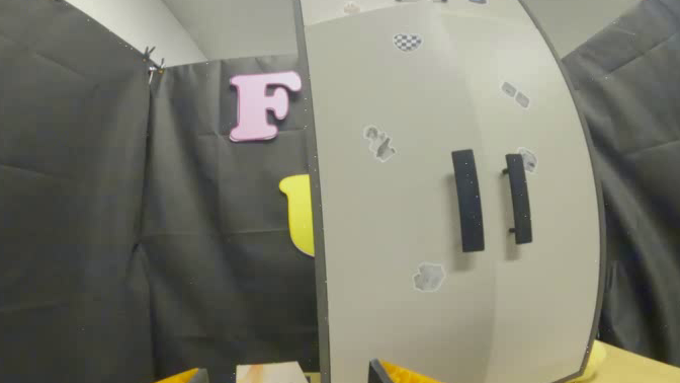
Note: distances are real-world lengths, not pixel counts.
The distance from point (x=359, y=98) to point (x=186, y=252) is 888 mm.
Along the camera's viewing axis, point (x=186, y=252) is 1044 mm out.
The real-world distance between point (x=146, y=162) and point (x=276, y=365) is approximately 978 mm.
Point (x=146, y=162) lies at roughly 1102 mm from the camera.
